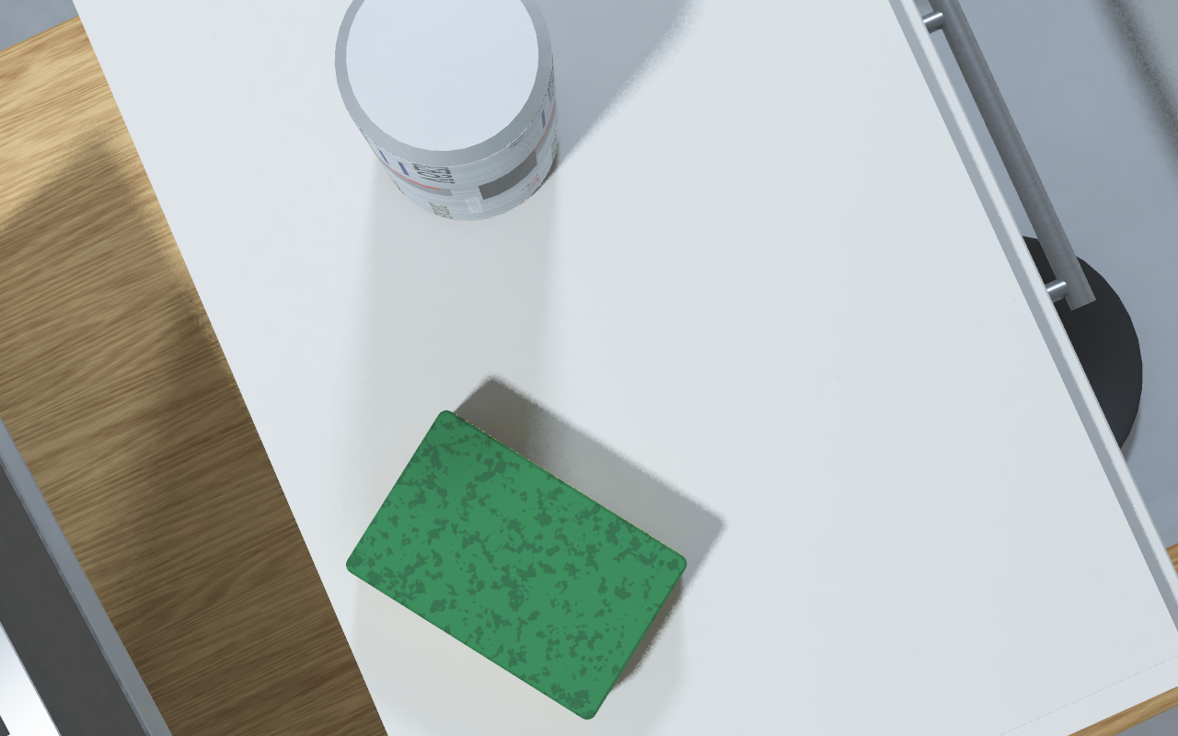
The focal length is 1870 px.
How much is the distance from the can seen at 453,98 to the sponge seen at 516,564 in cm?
16.7
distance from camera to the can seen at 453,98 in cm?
56.2
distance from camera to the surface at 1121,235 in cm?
99.5
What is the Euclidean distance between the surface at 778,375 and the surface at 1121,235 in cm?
38.9
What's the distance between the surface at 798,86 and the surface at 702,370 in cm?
11.0
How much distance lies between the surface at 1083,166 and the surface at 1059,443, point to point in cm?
36.0
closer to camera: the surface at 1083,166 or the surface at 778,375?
surface at 778,375
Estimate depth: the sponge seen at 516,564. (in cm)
63.7
